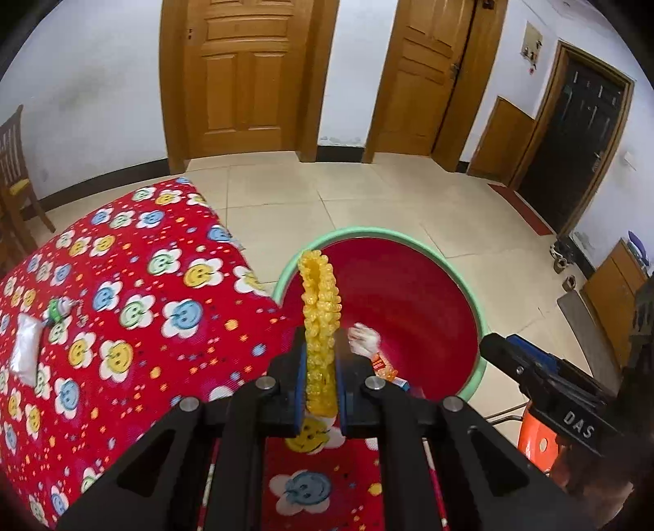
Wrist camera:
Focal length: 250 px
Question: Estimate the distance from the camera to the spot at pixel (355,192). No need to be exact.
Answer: roughly 1.4 m

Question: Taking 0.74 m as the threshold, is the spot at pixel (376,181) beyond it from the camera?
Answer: yes

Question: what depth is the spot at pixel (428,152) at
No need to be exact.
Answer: roughly 2.1 m

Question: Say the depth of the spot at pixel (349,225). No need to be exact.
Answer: roughly 1.2 m

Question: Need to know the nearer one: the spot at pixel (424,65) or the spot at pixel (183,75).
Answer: the spot at pixel (183,75)

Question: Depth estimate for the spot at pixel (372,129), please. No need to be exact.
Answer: roughly 1.5 m

